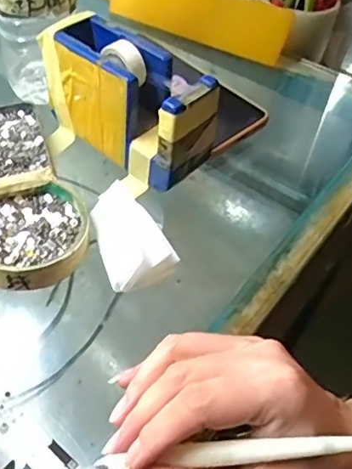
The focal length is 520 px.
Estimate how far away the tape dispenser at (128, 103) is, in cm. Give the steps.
Endpoints: (37, 40), (216, 127)
Real size ≈ 14.6 cm
Apparent size = √((216 − 37)² + (127 − 40)²) = 199 px
Depth = focal length × real size / apparent size = 520 × 14.6 / 199 = 38.2 cm
